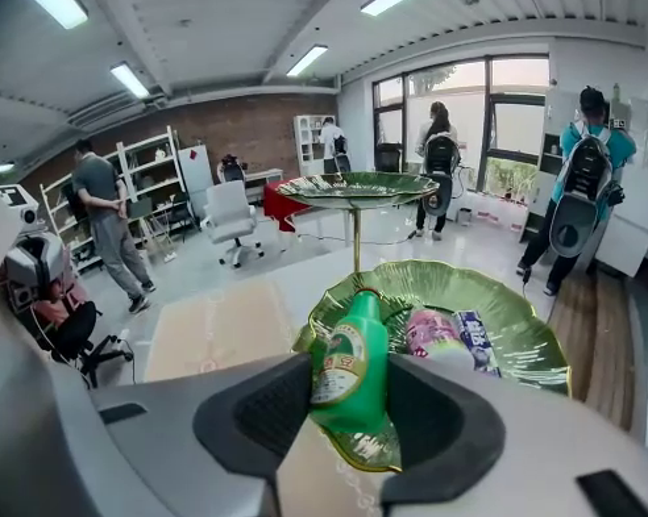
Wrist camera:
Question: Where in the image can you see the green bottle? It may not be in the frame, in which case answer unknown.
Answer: 351,375

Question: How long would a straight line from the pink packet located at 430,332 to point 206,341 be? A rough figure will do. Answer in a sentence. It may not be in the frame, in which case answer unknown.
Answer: The actual distance between the pink packet located at 430,332 and point 206,341 is close to 17 inches.

